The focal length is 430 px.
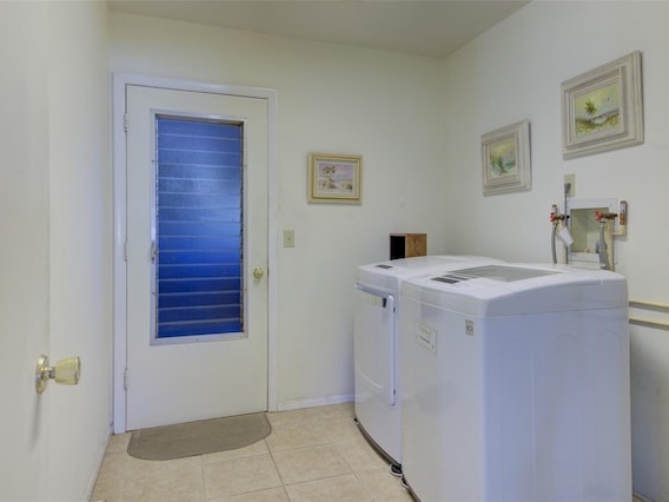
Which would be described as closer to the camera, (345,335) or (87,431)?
(87,431)

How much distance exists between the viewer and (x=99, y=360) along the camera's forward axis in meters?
2.13

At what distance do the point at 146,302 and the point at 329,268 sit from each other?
1.14 meters

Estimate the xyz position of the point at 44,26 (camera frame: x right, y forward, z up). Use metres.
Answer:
(-0.66, 0.97, 0.51)

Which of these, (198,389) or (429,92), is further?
(429,92)

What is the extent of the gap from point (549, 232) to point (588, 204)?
0.93 ft

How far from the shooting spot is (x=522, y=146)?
7.85ft

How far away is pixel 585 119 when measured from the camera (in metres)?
2.01

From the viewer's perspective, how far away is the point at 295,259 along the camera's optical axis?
2.79m

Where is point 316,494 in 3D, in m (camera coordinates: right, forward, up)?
(-0.08, 1.88, -1.07)

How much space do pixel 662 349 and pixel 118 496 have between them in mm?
2349

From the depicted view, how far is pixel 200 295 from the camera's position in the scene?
2615 mm

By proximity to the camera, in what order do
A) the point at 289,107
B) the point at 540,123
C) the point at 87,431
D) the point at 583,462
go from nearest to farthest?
the point at 583,462 → the point at 87,431 → the point at 540,123 → the point at 289,107

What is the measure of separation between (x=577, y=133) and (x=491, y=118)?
70cm

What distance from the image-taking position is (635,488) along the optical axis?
1.80 metres

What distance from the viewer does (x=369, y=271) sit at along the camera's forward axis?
2303 mm

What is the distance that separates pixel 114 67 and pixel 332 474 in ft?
8.10

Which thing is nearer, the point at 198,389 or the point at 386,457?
the point at 386,457

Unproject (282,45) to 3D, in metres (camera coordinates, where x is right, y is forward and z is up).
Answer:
(-0.34, 2.75, 1.32)

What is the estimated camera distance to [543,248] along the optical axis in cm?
229

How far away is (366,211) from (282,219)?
0.60 meters

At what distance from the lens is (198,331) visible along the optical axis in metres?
2.61

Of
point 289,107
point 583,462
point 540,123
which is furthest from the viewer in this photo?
point 289,107
